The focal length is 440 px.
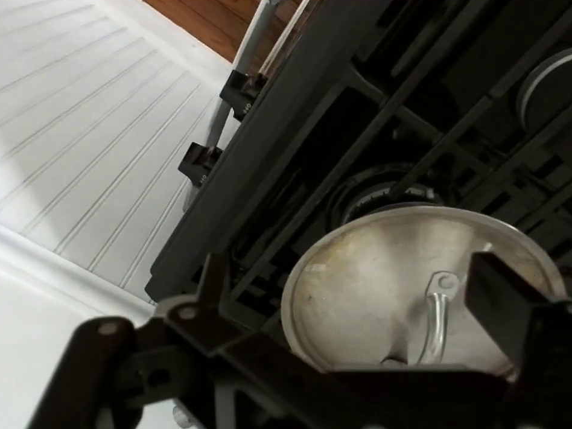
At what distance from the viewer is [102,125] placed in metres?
0.720

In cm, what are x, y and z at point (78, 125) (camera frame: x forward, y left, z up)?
(68.6, 32.7, 14.1)

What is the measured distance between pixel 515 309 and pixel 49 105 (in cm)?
72.8

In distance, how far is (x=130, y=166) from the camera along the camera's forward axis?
27.20 inches

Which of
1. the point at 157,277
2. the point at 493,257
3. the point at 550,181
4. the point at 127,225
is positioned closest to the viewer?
the point at 493,257

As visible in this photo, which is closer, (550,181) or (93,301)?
(550,181)

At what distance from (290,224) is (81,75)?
601 millimetres

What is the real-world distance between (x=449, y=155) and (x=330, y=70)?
113 millimetres

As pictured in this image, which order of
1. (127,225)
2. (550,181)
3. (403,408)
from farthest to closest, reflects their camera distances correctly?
(127,225)
(550,181)
(403,408)

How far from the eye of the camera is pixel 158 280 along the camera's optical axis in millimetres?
431

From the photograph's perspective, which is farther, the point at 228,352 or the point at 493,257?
the point at 493,257

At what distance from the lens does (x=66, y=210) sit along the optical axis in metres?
0.563

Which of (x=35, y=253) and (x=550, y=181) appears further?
(x=35, y=253)

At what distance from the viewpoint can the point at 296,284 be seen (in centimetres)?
31.0

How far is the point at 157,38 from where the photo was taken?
3.494ft

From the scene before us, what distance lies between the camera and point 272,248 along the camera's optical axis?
40.1 centimetres

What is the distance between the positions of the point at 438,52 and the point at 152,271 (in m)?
0.319

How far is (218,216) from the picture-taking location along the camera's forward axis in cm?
37.8

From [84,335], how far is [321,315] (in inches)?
9.04

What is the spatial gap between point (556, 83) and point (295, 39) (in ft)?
0.595

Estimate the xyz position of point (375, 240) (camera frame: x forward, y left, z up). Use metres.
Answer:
(0.302, -0.060, -0.018)

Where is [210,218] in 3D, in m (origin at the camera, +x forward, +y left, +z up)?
(0.381, 0.065, -0.004)

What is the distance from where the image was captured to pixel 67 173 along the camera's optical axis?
0.605m
